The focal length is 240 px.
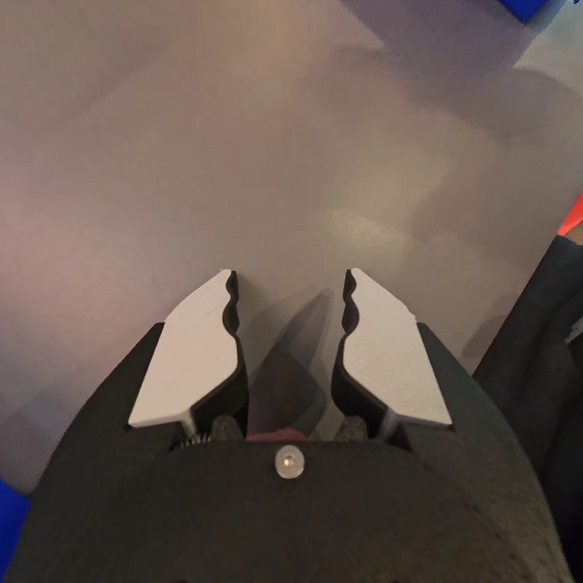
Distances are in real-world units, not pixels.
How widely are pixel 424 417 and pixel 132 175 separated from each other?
0.590ft

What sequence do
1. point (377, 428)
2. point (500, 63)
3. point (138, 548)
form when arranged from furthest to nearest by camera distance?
1. point (500, 63)
2. point (377, 428)
3. point (138, 548)

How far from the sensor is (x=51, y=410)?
12.1 centimetres

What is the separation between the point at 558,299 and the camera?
0.182m

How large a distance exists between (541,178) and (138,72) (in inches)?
11.99

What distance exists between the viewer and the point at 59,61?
144mm

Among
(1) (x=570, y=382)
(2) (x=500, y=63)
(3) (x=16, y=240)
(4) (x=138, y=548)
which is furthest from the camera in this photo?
(2) (x=500, y=63)

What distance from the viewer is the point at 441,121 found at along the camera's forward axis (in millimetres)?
188

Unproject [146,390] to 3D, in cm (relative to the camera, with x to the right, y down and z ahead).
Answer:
(-3.9, 2.7, 6.6)

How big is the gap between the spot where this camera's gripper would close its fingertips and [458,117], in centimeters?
18.7

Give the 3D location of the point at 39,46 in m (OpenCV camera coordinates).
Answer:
(-0.147, -0.143, 0.143)

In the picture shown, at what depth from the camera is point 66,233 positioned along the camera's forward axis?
13.2 centimetres

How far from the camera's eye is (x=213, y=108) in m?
0.157

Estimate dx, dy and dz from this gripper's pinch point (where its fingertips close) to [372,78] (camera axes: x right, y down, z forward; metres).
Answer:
(0.060, -0.147, 0.039)

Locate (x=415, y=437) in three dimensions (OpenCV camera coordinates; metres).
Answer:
(0.029, 0.034, 0.057)

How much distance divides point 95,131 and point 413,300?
0.724 ft

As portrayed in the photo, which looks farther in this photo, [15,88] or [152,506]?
[15,88]

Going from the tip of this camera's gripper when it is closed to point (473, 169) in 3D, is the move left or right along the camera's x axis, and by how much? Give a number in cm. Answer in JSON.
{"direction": "right", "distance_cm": 13.9}

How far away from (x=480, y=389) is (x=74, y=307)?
17.8 cm

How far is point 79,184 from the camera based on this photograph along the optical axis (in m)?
0.137

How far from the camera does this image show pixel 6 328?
0.400 feet

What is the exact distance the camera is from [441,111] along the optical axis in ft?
0.620

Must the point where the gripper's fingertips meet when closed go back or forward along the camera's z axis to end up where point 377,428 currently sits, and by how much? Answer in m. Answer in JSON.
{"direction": "back", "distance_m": 0.078}

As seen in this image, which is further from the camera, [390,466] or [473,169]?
[473,169]

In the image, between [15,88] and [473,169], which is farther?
[473,169]

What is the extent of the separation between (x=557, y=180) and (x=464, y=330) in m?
0.158

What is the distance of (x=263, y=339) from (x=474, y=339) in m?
0.145
